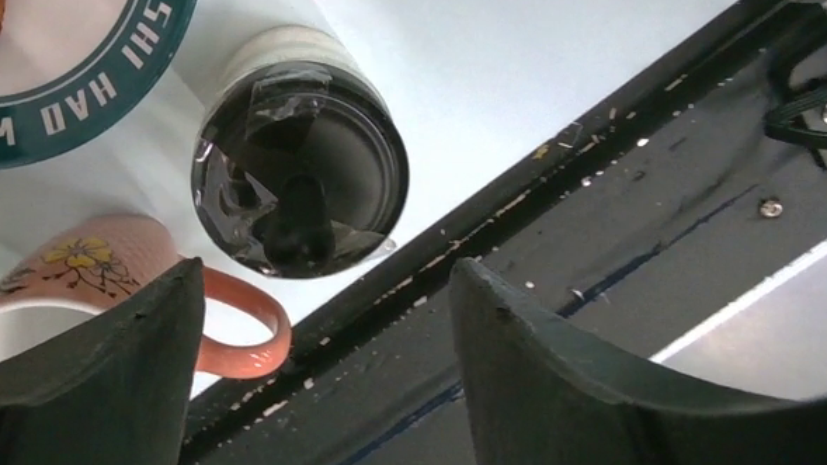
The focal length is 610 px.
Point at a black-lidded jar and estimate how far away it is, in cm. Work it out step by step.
Position in the image: (301, 180)
Opposite edges: (201, 130), (407, 181)
Size in the image = √((407 − 201)² + (181 − 130)²) = 212 px
Actual size ≈ 5.9 cm
Distance from the camera = focal length × actual size / size in the image = 610 × 5.9 / 212 = 17.0 cm
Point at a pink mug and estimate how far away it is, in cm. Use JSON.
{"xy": [98, 262], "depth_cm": 21.2}
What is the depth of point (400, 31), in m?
0.27
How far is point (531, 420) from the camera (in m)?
0.09
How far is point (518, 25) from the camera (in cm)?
27.1
